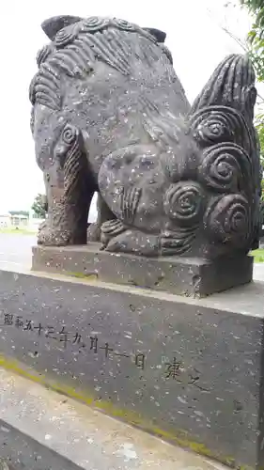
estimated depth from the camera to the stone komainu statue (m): 1.98
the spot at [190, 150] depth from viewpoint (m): 1.85
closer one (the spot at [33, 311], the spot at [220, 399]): spot at [220, 399]
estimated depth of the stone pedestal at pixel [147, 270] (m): 1.91
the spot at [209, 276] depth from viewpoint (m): 1.85
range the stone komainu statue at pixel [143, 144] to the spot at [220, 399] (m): 0.81
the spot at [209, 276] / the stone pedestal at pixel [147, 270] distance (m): 0.19
